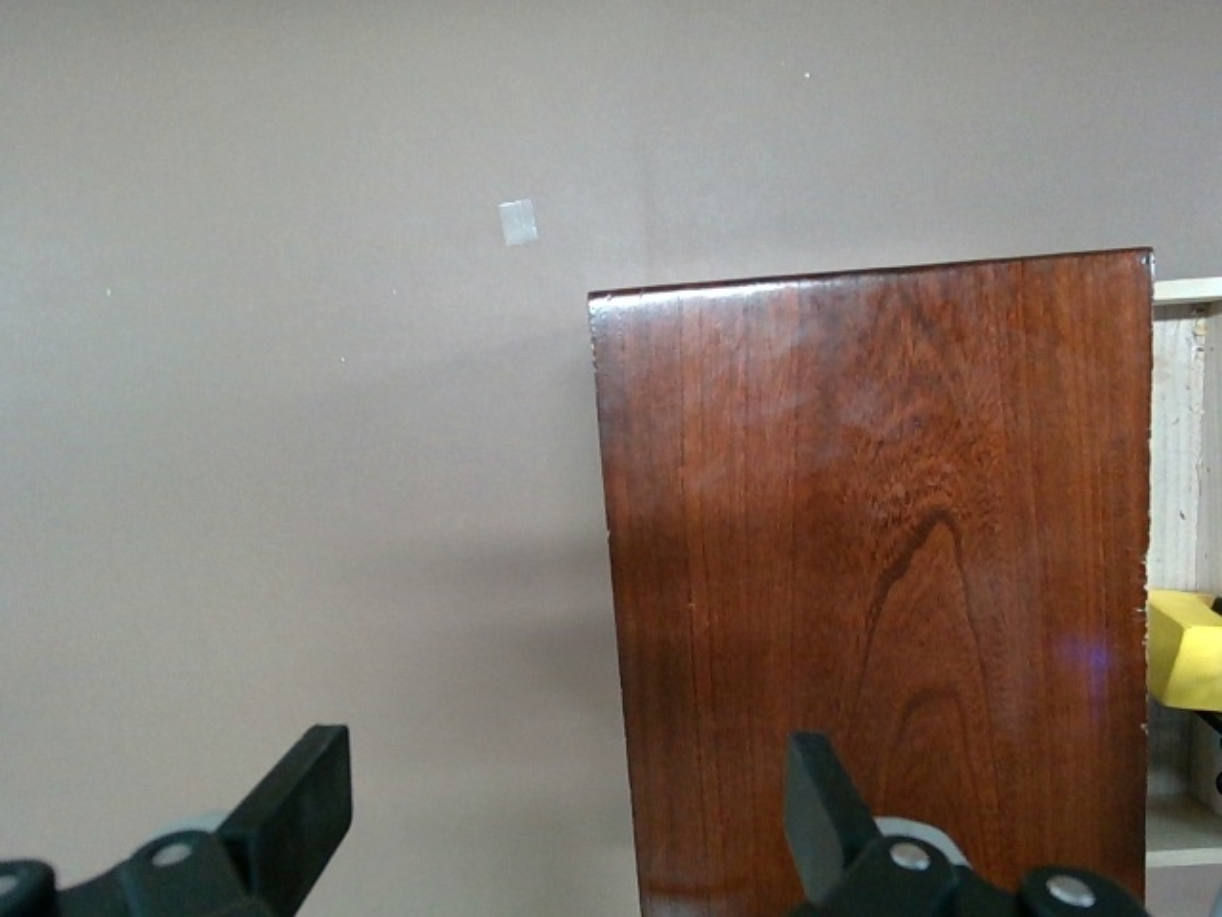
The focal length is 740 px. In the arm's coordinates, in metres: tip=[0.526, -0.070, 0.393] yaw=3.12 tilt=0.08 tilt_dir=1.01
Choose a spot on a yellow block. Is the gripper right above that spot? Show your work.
Yellow block: pixel (1186, 629)
Where the gripper would land: (612, 534)
Offset right in the picture ≈ 0.304 m
Offset up in the picture ≈ -0.067 m
Picture right, in the arm's axes = (cos(yaw), sin(yaw)) = (cos(3.12), sin(3.12)) = (-1.000, 0.022)
Picture up, in the arm's axes = (-sin(yaw), cos(yaw)) = (-0.022, -1.000)
Move = offset right × picture right + offset up × picture up = 0.304 × (-1.000, 0.022) + (-0.067) × (-0.022, -1.000) = (-0.303, 0.074) m
Goal = tip + move = (0.526, -0.070) + (-0.303, 0.074) = (0.223, 0.004) m
Length of the move = √((-0.303)² + 0.074²) = 0.312 m
Lined up (within 0.02 m)? 0.312 ≥ 0.02, so no
